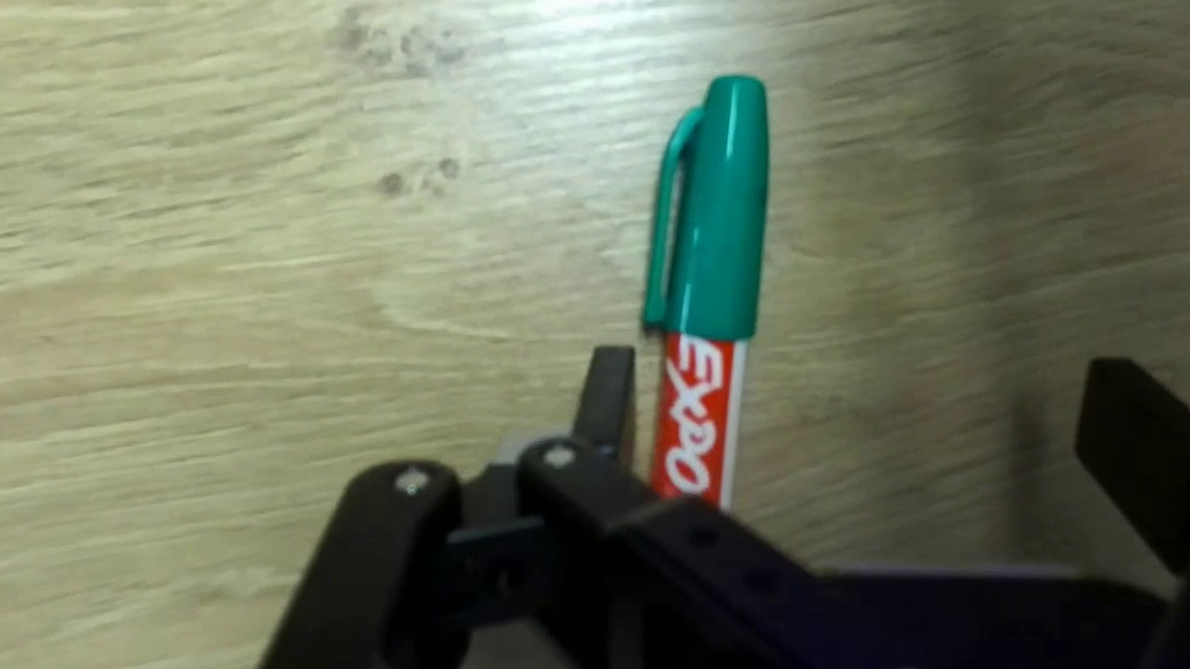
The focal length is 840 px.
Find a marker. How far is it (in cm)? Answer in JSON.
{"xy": [701, 307], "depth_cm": 16.8}
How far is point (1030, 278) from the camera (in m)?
0.192
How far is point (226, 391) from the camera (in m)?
0.172
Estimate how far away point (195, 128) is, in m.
0.168
